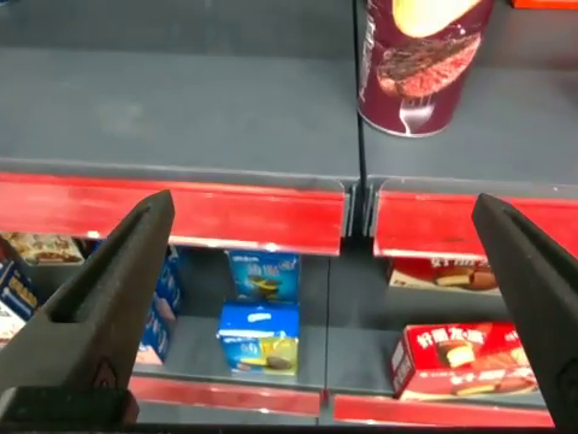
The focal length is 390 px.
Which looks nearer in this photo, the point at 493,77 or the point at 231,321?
the point at 493,77

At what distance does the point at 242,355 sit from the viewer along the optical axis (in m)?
0.492

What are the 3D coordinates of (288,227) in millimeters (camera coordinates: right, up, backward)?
(0, -6, -236)

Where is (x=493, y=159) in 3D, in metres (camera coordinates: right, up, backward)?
(0.121, 0.034, -0.230)

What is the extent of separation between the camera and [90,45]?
0.338 meters

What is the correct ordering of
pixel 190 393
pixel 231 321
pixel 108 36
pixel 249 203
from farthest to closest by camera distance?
1. pixel 190 393
2. pixel 231 321
3. pixel 108 36
4. pixel 249 203

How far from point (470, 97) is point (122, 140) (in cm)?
23.7

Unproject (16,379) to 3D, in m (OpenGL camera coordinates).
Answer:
(-0.045, -0.027, -0.066)

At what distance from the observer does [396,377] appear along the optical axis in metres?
0.507

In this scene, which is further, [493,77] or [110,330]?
[493,77]

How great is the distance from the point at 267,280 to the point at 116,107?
345 mm

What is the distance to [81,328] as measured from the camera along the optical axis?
0.247 feet

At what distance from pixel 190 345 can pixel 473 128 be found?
475mm

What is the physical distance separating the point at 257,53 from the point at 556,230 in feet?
0.814

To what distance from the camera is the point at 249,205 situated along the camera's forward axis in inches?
9.14

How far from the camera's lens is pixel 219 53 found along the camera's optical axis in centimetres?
32.0

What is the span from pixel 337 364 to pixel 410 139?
396mm

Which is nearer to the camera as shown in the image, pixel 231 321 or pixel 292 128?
pixel 292 128

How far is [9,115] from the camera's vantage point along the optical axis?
0.910ft

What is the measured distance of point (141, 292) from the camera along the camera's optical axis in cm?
9.9

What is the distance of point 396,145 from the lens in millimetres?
241

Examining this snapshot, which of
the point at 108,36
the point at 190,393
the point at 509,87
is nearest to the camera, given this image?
the point at 509,87

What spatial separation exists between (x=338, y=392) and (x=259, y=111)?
41.3 cm
